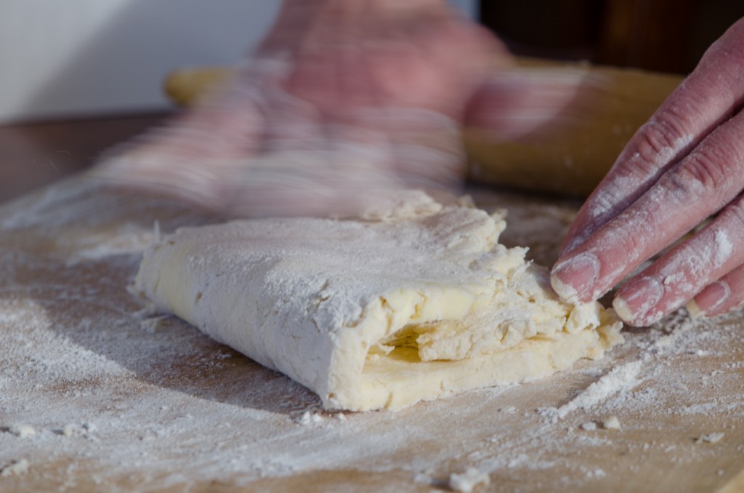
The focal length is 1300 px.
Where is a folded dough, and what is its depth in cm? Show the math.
Position in the image: (375, 301)
Opposite edges: (137, 275), (617, 331)
Size in pixels = √((617 - 137)² + (331 - 275)²) = 483 px
True size ≈ 14.6 cm
Depth = focal length × true size / size in pixels = 1300 × 14.6 / 483 = 39.3 cm
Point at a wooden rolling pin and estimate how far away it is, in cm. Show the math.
Position in the image: (537, 152)
Opposite edges: (168, 96), (630, 133)
Size in pixels = √((630 - 168)² + (133 - 96)²) = 463 px
True size ≈ 19.9 cm
Depth = focal length × true size / size in pixels = 1300 × 19.9 / 463 = 55.9 cm
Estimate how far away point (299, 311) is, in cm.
38.0
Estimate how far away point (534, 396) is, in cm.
38.2
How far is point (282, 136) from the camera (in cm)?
50.4
